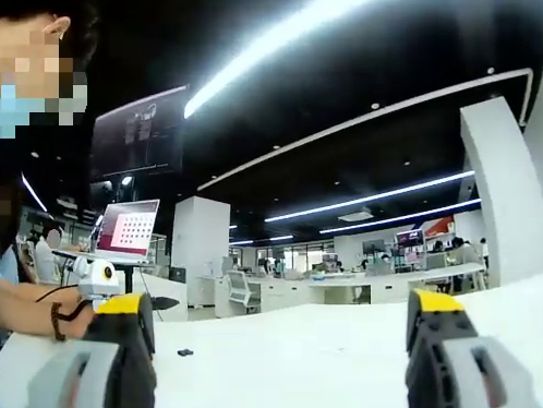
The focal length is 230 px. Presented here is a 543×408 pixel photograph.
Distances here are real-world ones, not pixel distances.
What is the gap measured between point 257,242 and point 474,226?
225.72 inches

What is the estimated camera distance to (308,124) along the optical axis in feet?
9.549

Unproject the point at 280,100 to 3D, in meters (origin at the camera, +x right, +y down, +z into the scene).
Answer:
(0.102, -1.219, 2.534)

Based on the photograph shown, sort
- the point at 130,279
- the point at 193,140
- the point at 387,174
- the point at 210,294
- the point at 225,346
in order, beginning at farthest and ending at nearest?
the point at 210,294
the point at 387,174
the point at 193,140
the point at 130,279
the point at 225,346

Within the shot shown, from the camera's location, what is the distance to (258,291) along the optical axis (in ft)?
11.056

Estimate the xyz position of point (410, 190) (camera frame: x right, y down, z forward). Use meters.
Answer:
(3.046, -0.279, 4.392)

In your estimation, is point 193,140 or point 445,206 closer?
point 193,140

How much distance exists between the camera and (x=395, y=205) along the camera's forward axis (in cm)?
502.6

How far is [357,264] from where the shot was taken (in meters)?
4.710

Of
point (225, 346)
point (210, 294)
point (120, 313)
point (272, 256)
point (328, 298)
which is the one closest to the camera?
point (120, 313)

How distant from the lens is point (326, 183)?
4.461m

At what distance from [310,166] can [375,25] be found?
2650 mm

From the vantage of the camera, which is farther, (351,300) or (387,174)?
(387,174)

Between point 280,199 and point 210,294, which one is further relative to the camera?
point 280,199

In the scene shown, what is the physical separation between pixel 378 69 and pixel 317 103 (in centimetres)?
85.6

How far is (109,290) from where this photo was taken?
1.054 feet

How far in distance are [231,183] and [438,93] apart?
3.982m

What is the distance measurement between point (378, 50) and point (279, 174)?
282.0 centimetres

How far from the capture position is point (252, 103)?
2581mm

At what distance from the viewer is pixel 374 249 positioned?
467.5 cm

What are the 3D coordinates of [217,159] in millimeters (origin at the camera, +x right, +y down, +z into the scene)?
(-924, -748, 3805)

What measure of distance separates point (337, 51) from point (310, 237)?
12.645 ft

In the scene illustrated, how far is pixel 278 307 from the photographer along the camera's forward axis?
2.847m
